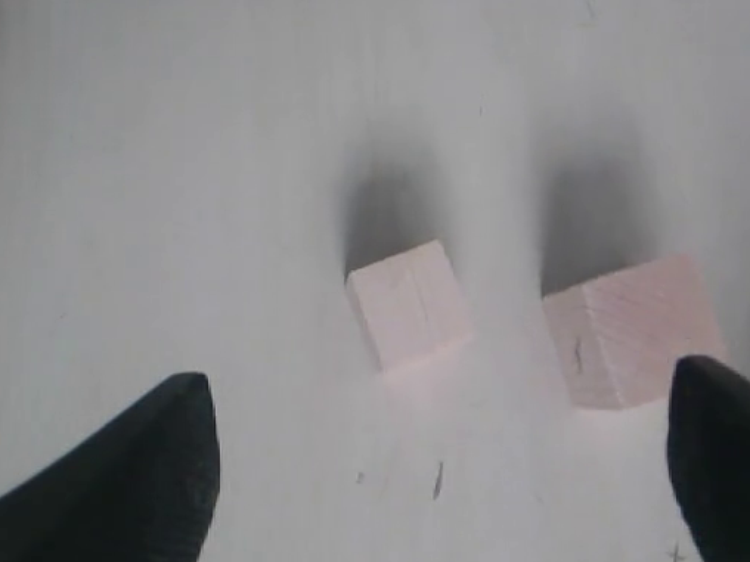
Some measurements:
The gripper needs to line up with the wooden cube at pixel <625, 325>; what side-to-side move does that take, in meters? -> Right by 0.074 meters.
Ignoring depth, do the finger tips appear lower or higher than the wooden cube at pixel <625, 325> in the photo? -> Lower.
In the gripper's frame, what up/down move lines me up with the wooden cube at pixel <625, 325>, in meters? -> Down by 0.063 meters.
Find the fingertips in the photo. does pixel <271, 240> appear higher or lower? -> Higher.
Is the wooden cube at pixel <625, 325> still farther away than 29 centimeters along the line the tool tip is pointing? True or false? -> False.
